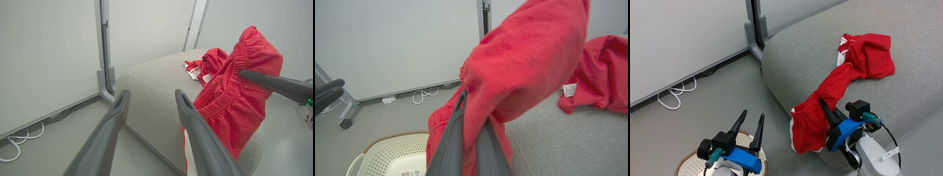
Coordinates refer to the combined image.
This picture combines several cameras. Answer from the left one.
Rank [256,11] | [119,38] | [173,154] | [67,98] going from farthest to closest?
[256,11]
[119,38]
[67,98]
[173,154]

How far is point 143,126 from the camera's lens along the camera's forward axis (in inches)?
17.73

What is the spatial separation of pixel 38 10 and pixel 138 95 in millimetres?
479

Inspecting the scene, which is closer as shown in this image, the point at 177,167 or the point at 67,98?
the point at 177,167

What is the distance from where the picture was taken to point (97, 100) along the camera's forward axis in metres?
0.813

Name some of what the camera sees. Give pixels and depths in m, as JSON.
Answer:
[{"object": "shorts", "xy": [235, 102], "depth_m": 0.160}]

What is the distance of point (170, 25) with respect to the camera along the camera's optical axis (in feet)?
3.546

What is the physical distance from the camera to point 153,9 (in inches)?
33.14

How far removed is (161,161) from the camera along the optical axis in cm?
52.3

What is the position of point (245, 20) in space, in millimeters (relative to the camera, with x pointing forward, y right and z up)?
(1017, 782, 571)

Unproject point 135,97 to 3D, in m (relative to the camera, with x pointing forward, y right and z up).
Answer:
(0.439, -0.077, -0.045)

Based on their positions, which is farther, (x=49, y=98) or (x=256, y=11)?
(x=256, y=11)

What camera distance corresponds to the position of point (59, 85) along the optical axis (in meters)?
0.563

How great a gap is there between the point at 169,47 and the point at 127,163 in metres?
1.057

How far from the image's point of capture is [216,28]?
3.929ft

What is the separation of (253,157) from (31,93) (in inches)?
31.74

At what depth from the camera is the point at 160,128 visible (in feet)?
1.293

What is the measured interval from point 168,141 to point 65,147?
476 millimetres
